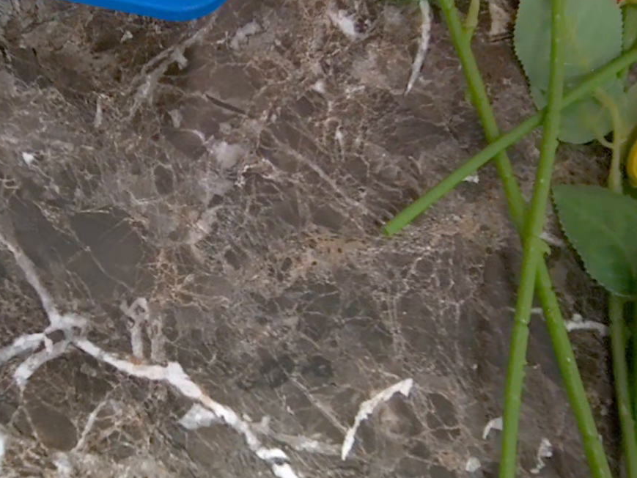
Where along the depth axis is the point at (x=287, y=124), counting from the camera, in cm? Estimated at 21.5cm.
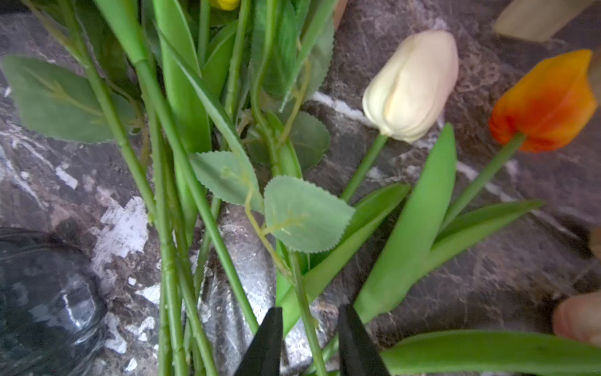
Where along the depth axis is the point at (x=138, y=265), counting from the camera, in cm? Estimated at 14.4cm.
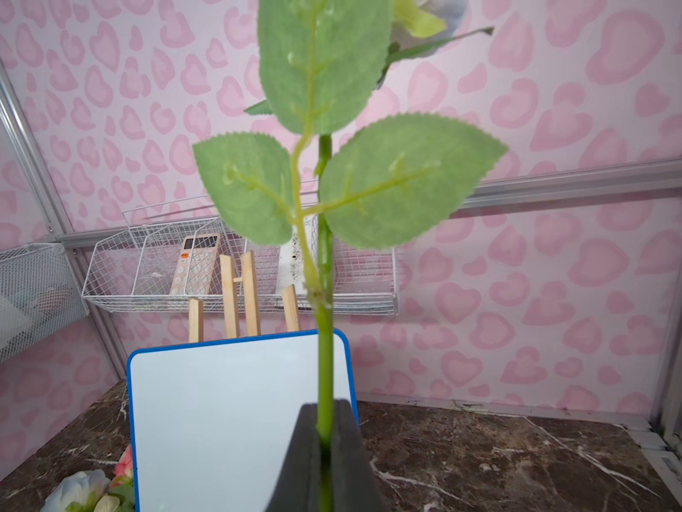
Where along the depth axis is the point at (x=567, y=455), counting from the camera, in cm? Estimated at 45.5cm.
